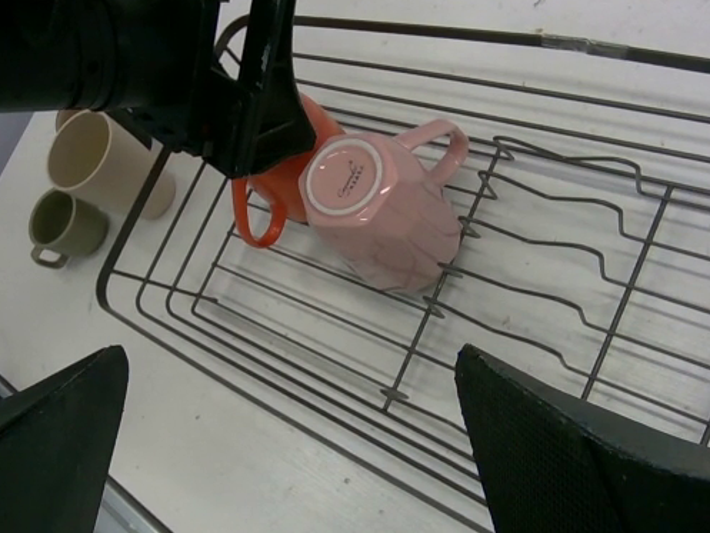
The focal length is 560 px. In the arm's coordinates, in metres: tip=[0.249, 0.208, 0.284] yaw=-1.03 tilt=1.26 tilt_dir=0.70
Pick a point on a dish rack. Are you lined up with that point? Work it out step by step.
Dish rack: at (593, 270)
Where the gripper would land if lowered straight down: (477, 423)
Gap right in the image ≈ 0.085 m
Gap up in the image ≈ 0.093 m
Image right, in the arm's axes = (cos(yaw), sin(yaw)) = (cos(-1.03), sin(-1.03)) = (0.515, -0.857)
Image up, in the arm's axes = (-sin(yaw), cos(yaw)) = (0.857, 0.515)
Move = gap right * image right + gap up * image up = 0.085 * (0.515, -0.857) + 0.093 * (0.857, 0.515) = (0.123, -0.025) m
Target = tip + move = (0.249, 0.208) + (0.123, -0.025) = (0.372, 0.183) m
Length of the move = sqrt(0.123^2 + (-0.025)^2) = 0.126 m
Lined up (within 0.02 m)? 0.126 >= 0.02, so no
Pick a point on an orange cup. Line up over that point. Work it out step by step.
Orange cup: at (276, 185)
Where the gripper would land if lowered straight down: (477, 423)
Gap right in the image ≈ -0.107 m
Gap up in the image ≈ 0.165 m
Image right, in the arm's axes = (cos(yaw), sin(yaw)) = (cos(-1.03), sin(-1.03)) = (0.515, -0.857)
Image up, in the arm's axes = (-sin(yaw), cos(yaw)) = (0.857, 0.515)
Move = gap right * image right + gap up * image up = -0.107 * (0.515, -0.857) + 0.165 * (0.857, 0.515) = (0.086, 0.177) m
Target = tip + move = (0.249, 0.208) + (0.086, 0.177) = (0.335, 0.385) m
Length of the move = sqrt(0.086^2 + 0.177^2) = 0.197 m
Lined up before the move (within 0.02 m)? 0.197 >= 0.02, so no
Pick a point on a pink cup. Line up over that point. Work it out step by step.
Pink cup: at (375, 203)
Where the gripper would land if lowered straight down: (477, 423)
Gap right in the image ≈ -0.018 m
Gap up in the image ≈ 0.106 m
Image right, in the arm's axes = (cos(yaw), sin(yaw)) = (cos(-1.03), sin(-1.03)) = (0.515, -0.857)
Image up, in the arm's axes = (-sin(yaw), cos(yaw)) = (0.857, 0.515)
Move = gap right * image right + gap up * image up = -0.018 * (0.515, -0.857) + 0.106 * (0.857, 0.515) = (0.082, 0.070) m
Target = tip + move = (0.249, 0.208) + (0.082, 0.070) = (0.331, 0.278) m
Length of the move = sqrt(0.082^2 + 0.070^2) = 0.108 m
Lined up before the move (within 0.02 m)? 0.108 >= 0.02, so no
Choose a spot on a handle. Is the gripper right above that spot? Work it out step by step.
Handle: at (422, 135)
Where the gripper would land if lowered straight down: (477, 423)
Gap right in the image ≈ 0.002 m
Gap up in the image ≈ 0.167 m
Image right, in the arm's axes = (cos(yaw), sin(yaw)) = (cos(-1.03), sin(-1.03)) = (0.515, -0.857)
Image up, in the arm's axes = (-sin(yaw), cos(yaw)) = (0.857, 0.515)
Move = gap right * image right + gap up * image up = 0.002 * (0.515, -0.857) + 0.167 * (0.857, 0.515) = (0.144, 0.084) m
Target = tip + move = (0.249, 0.208) + (0.144, 0.084) = (0.393, 0.292) m
Length of the move = sqrt(0.144^2 + 0.084^2) = 0.167 m
Lined up (within 0.02 m)? 0.167 >= 0.02, so no
